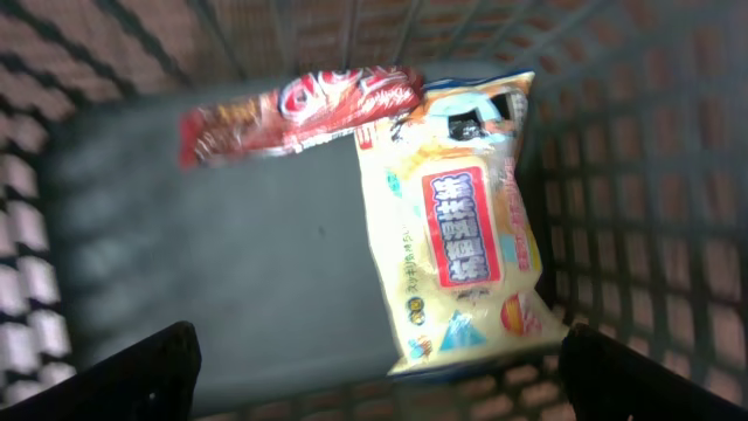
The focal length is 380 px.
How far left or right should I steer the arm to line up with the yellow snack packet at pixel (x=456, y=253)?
Right: 5.6 cm
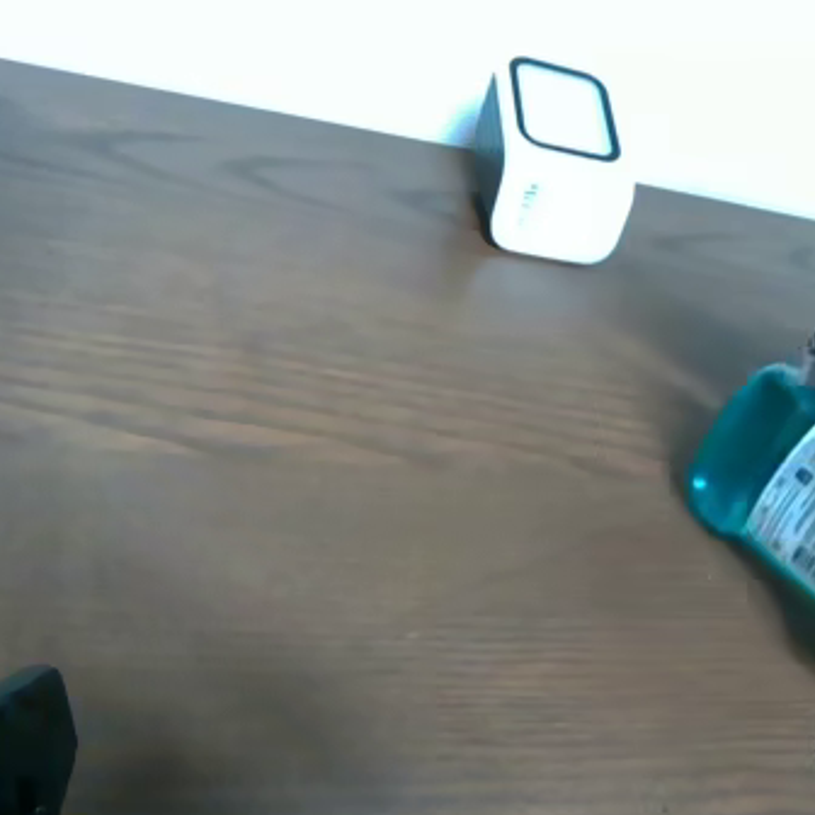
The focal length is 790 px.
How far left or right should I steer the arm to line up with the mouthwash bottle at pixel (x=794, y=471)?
Right: 14.2 cm
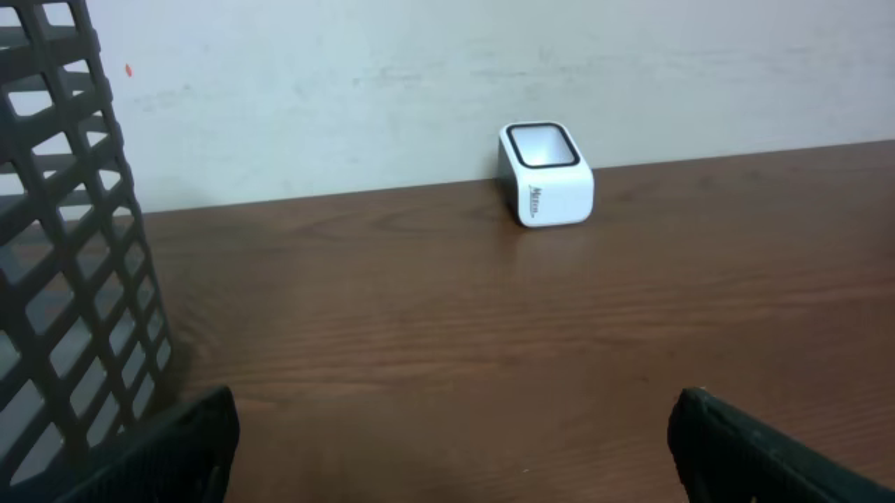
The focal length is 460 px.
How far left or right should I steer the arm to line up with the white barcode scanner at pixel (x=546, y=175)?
Right: 10.2 cm
